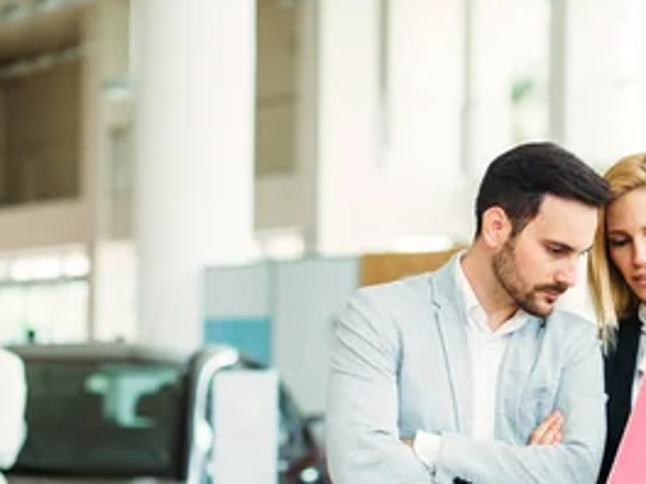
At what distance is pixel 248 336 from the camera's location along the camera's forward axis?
43.6ft

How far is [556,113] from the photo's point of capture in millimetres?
23780

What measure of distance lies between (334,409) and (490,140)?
78.4 ft

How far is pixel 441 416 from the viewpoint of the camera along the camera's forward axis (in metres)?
2.58

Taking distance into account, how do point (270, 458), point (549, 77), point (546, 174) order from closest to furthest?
point (546, 174), point (270, 458), point (549, 77)

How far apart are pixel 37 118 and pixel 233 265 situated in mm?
22450

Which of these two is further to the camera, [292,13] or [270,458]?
[292,13]

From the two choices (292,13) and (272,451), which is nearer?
(272,451)

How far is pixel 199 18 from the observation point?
45.0 feet

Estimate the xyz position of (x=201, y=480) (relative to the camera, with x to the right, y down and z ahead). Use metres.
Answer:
(-0.45, 0.88, 6.66)

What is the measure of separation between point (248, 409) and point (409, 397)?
3575 millimetres

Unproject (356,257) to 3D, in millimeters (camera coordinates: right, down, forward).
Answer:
(225, 109, 12332)

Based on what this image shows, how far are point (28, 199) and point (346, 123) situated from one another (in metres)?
11.6

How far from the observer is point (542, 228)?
8.23ft

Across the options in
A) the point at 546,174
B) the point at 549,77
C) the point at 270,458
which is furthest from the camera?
the point at 549,77

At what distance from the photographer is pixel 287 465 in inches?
307

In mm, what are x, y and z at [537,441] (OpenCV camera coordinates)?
(303, 282, 2544)

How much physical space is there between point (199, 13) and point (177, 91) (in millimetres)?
608

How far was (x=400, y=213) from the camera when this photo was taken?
2571 cm

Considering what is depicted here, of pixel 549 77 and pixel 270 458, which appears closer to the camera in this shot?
pixel 270 458

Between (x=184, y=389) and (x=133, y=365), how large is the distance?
315mm

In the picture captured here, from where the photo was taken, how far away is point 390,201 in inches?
1012

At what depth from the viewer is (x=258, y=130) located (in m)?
28.5
